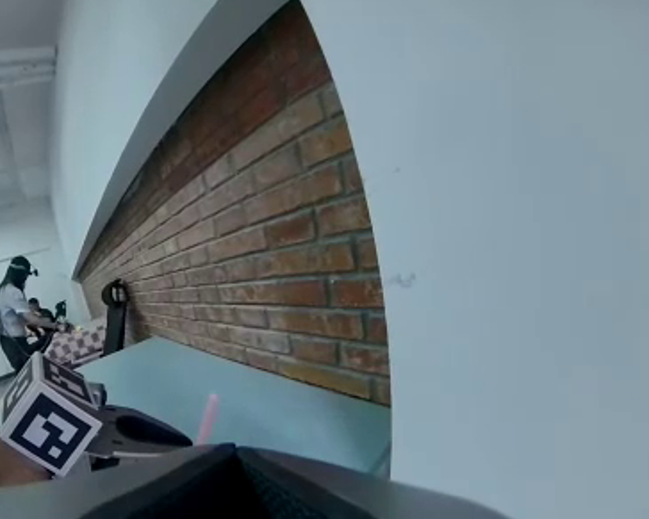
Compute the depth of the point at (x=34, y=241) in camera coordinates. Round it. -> around 278 centimeters
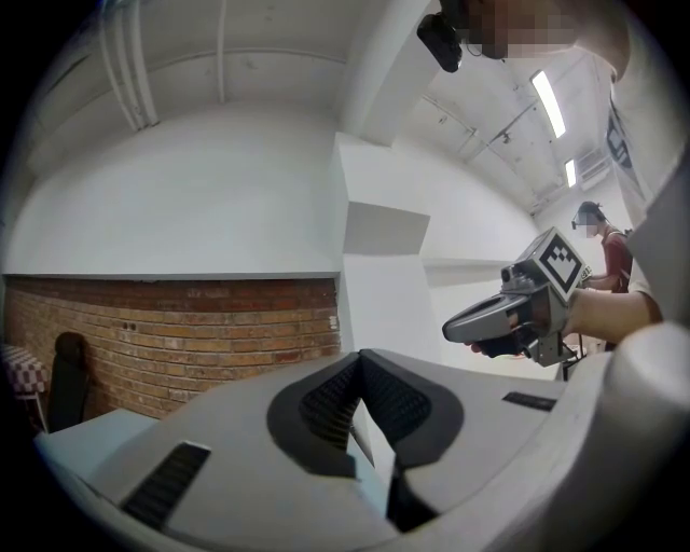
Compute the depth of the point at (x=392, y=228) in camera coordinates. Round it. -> around 68 centimeters
